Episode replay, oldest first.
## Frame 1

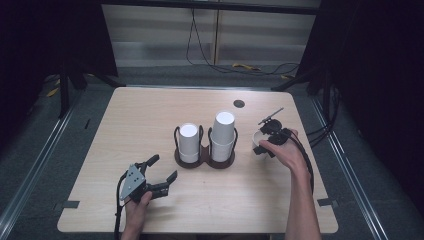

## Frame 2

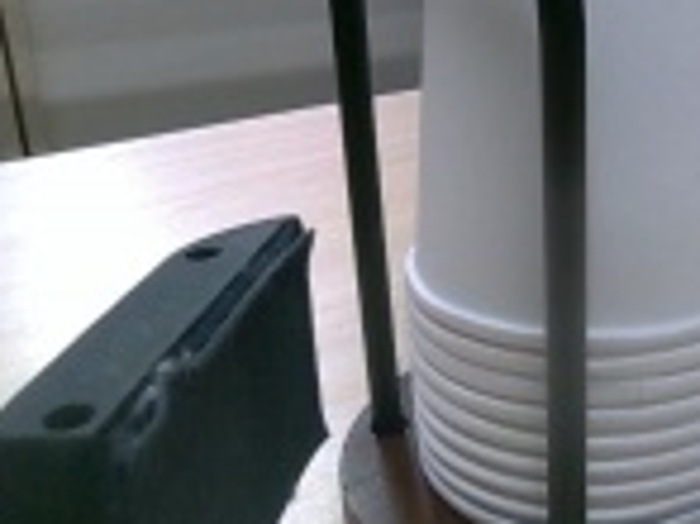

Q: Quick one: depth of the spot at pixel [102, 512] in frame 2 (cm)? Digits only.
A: 7.1
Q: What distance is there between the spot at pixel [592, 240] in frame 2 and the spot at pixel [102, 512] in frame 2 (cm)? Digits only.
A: 11.3
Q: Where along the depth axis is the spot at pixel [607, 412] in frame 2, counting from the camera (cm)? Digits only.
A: 17.5
